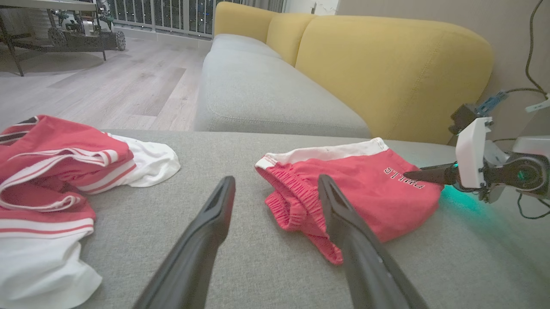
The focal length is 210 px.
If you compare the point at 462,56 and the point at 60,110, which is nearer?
the point at 462,56

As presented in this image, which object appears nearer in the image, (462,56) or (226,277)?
(226,277)

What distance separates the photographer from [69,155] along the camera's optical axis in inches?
7.49

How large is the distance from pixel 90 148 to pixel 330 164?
0.294 metres

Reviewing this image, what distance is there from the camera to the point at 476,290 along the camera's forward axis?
0.208 metres

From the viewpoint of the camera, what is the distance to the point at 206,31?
11.154 feet

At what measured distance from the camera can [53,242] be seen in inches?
6.00

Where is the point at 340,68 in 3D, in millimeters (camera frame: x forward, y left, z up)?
(986, -305, 451)

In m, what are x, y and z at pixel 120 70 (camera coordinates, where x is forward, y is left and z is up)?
(1.770, 1.348, 0.818)

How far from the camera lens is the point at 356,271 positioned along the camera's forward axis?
6.6 cm

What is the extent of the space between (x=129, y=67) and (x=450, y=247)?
8.091 ft

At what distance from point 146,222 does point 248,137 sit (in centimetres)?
23.6

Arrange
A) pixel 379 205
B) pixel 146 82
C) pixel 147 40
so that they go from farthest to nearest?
pixel 147 40, pixel 146 82, pixel 379 205

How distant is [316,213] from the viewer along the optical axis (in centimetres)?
20.0

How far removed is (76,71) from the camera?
1561 millimetres

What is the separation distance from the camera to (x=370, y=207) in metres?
0.210

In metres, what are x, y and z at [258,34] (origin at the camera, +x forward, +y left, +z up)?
(2.537, 0.204, 1.587)

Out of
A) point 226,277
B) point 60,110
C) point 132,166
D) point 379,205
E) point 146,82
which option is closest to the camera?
point 226,277

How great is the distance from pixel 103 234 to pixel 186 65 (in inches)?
101.00

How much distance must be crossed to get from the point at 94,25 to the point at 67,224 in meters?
2.923

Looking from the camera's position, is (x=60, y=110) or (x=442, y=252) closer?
(x=442, y=252)

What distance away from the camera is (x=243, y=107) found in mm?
588

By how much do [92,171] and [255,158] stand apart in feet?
0.653
